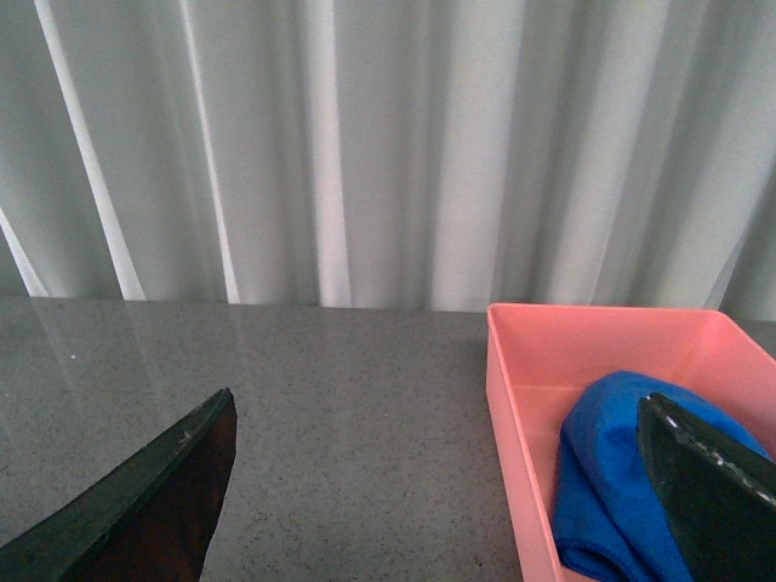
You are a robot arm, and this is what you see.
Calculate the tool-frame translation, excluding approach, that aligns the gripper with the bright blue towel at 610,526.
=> Right by 0.156 m, down by 0.253 m.
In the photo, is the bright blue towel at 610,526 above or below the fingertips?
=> Below.
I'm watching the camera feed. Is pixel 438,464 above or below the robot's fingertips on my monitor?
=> Below.
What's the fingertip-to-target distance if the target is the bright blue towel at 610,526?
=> Approximately 0.331 m.
